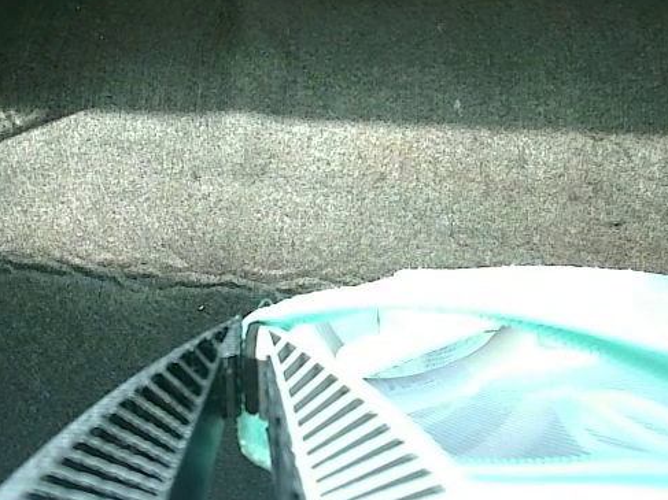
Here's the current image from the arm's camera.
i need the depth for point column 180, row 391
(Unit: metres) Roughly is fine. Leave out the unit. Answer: 0.11
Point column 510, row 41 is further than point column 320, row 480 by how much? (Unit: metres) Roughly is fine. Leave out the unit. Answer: 0.20
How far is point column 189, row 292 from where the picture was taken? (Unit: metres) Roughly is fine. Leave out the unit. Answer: 0.29
